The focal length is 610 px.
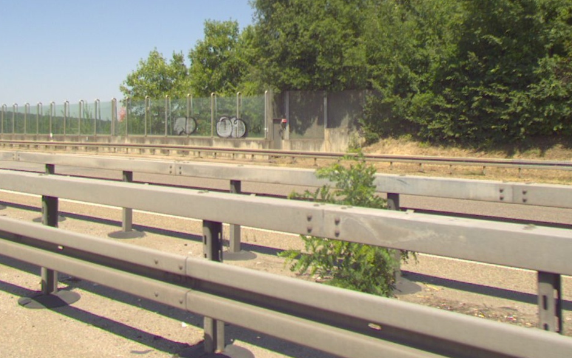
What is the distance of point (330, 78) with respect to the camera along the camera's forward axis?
30938mm

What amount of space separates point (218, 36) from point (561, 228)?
3113cm

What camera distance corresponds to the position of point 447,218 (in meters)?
11.1

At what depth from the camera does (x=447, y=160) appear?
2833cm

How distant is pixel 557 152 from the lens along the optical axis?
26.0 meters

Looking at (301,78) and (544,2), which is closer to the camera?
(544,2)

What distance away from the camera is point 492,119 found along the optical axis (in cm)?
2770

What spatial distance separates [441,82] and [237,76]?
15.1 metres

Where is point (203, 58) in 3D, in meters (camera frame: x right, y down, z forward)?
(-5.28, -7.44, 37.82)

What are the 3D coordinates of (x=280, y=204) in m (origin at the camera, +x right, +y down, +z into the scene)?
(-0.13, 0.51, 12.87)

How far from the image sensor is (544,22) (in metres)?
24.4

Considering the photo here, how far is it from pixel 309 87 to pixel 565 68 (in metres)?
12.3

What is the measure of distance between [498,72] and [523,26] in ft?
6.94

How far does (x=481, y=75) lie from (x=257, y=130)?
12.1m

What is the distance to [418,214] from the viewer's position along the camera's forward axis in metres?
11.5

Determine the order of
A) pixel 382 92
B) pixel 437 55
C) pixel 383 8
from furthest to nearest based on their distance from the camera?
pixel 383 8 > pixel 382 92 > pixel 437 55

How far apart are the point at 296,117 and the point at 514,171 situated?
38.6ft

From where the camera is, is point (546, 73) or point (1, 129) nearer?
point (546, 73)

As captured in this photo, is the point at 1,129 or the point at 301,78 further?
the point at 1,129

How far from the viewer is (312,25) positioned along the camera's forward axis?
3076 centimetres

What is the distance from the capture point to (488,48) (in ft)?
89.9

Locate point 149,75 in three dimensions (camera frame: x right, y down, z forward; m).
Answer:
(-9.85, -7.21, 42.48)

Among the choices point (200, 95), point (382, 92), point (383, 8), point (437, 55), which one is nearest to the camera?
point (437, 55)
